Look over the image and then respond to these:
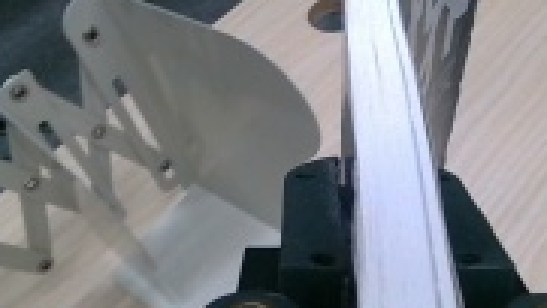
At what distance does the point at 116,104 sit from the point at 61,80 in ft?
4.352

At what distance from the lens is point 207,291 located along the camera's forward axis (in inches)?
15.96

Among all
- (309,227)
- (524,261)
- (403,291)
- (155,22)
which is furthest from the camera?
(524,261)

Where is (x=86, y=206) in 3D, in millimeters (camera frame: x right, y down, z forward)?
(-112, 32, 401)

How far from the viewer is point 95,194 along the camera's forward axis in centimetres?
40.0

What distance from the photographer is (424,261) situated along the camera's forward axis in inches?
2.78

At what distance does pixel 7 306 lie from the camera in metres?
0.430

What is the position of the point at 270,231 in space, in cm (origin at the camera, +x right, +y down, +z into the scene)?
(-0.1, 5.0, 42.2)

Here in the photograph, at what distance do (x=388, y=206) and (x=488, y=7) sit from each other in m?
0.480

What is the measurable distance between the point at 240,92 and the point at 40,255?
0.200 metres

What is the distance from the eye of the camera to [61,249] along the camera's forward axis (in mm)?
450

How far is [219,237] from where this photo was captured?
429 mm

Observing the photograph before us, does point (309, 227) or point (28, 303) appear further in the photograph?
point (28, 303)

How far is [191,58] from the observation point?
0.325 meters

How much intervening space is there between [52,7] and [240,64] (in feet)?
5.530

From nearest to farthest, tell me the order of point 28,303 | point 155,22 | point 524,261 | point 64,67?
1. point 155,22
2. point 524,261
3. point 28,303
4. point 64,67

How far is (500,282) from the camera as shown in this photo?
3.04 inches

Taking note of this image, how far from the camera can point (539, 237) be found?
0.379 m

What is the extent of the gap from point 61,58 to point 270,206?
1410 millimetres

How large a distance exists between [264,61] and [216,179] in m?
0.163

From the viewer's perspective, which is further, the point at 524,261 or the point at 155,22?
the point at 524,261

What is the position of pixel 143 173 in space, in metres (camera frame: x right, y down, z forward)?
(-0.093, 0.015, 0.478)

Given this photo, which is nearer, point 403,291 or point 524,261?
point 403,291
